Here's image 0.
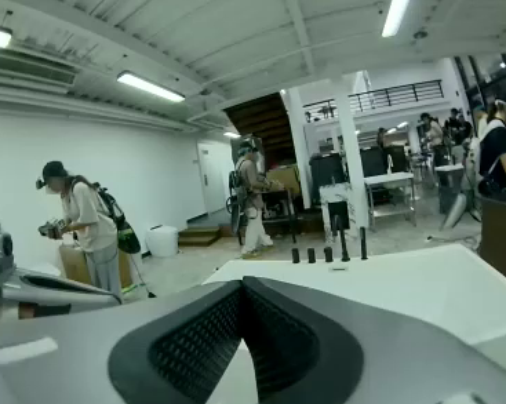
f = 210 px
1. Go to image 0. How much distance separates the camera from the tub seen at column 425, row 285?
~0.95 m.
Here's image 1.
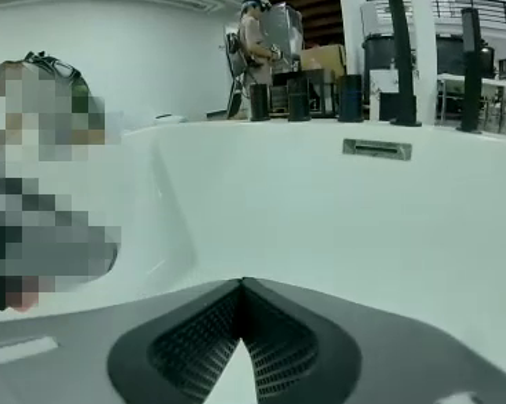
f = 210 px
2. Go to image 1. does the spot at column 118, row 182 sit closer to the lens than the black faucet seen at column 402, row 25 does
No.
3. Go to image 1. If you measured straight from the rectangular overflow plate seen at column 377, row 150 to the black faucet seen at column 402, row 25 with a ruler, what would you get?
~0.21 m.
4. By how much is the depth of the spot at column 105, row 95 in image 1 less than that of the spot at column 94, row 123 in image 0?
0.42 m.
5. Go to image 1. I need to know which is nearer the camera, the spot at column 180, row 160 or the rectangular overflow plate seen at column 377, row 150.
The rectangular overflow plate seen at column 377, row 150.
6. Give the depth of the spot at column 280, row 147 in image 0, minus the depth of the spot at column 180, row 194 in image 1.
4.65 m.
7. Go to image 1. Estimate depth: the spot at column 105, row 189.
~0.57 m.
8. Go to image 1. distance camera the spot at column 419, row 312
~0.32 m.
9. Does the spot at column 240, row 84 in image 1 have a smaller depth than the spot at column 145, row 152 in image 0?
Yes.
